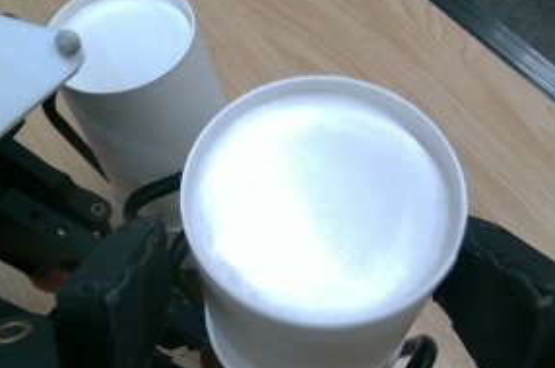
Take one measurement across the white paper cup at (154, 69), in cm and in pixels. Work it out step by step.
Physical size ≈ 5.4 cm
Endpoints: (72, 113), (202, 44)
Size in pixels = √((202 − 72)² + (113 − 44)²) = 147 px
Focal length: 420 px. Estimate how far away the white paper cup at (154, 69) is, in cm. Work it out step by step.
Depth = focal length × physical size ÷ size in pixels = 420 × 5.4 ÷ 147 = 15.4 cm
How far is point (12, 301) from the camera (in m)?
0.277
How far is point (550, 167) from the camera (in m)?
0.299
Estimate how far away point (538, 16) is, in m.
1.220
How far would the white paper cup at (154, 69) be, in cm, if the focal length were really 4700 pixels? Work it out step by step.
Depth = focal length × physical size ÷ size in pixels = 4700 × 5.4 ÷ 147 = 172.7 cm
